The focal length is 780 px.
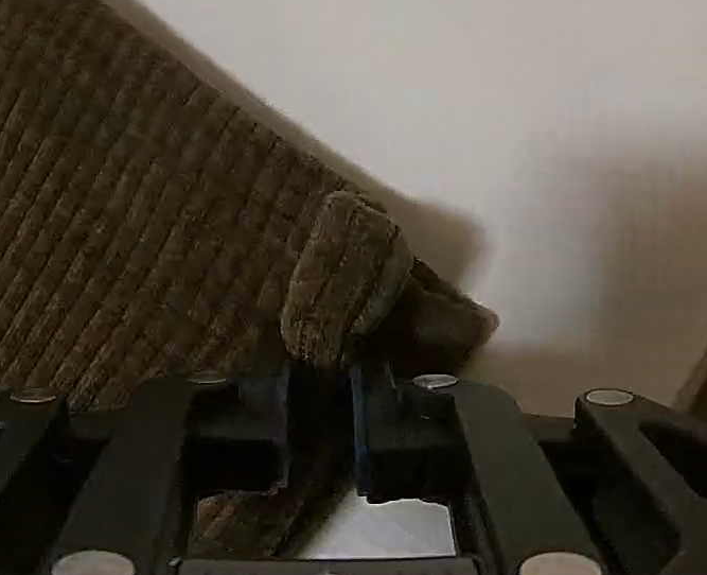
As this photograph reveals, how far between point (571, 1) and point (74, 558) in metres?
0.17

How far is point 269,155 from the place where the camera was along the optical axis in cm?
18.2

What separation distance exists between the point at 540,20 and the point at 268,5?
0.07m

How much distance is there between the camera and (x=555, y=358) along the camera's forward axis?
0.17 m

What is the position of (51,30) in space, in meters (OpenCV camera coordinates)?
(-0.080, -0.066, 0.191)

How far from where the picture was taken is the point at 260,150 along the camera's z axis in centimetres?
18.2

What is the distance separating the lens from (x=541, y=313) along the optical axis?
0.576 ft

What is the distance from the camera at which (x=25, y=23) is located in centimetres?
19.0

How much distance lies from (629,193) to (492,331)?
4.5 cm

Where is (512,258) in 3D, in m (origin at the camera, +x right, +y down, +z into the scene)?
(0.036, -0.006, 0.178)

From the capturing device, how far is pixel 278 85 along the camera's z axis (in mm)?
194

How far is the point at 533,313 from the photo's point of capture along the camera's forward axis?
0.577 ft

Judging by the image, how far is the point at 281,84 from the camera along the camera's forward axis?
0.635 feet

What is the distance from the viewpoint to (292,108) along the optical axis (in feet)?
0.63

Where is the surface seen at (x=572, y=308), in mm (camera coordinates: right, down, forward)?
(49, 6, 175)
